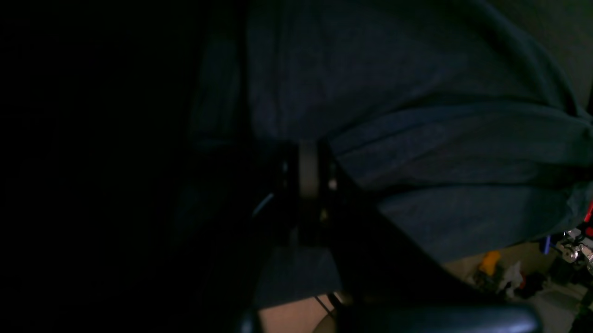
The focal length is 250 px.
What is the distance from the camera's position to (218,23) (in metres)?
0.104

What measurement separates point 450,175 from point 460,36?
10.9 centimetres

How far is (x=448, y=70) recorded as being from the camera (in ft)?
0.576

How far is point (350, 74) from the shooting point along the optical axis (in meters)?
0.141

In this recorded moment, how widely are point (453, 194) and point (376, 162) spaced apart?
0.330ft

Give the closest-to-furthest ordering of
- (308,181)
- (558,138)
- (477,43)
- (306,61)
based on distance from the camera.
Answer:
(308,181) < (306,61) < (477,43) < (558,138)

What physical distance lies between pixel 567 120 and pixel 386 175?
10.04 inches

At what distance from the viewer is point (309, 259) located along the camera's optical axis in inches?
7.02

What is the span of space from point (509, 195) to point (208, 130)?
31.2cm

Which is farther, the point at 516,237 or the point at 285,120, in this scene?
the point at 516,237

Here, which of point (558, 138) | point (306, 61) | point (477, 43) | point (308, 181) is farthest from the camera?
point (558, 138)

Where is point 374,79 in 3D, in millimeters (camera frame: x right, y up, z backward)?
(43, 53, -150)

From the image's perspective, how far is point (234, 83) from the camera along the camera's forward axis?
0.376ft

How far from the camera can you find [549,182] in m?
0.315

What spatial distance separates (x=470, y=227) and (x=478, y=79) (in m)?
0.144

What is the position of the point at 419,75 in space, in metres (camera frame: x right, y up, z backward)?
(0.078, 0.062, -0.166)

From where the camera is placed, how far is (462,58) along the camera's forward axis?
0.179 m

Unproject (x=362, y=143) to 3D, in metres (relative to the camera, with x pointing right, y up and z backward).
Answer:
(0.039, 0.016, -0.162)

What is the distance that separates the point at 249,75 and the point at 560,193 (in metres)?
0.454

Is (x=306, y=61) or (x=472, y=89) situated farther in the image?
(x=472, y=89)

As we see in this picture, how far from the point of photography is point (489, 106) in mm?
208

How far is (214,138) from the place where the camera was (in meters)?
0.119

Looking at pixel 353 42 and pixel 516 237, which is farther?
pixel 516 237
